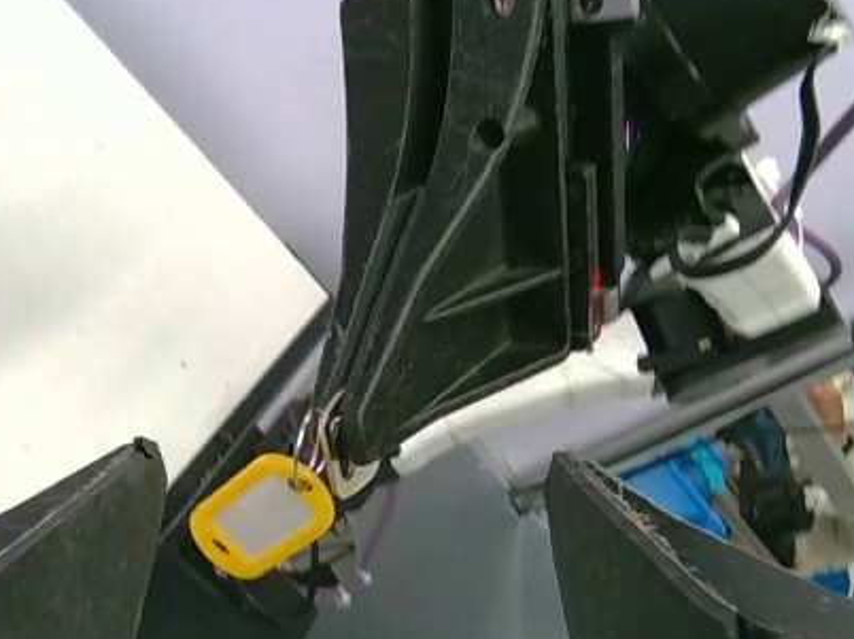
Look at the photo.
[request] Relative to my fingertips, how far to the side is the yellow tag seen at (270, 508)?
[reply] Left by 1.9 centimeters
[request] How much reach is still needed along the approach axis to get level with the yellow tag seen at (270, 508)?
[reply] 1.1 centimeters
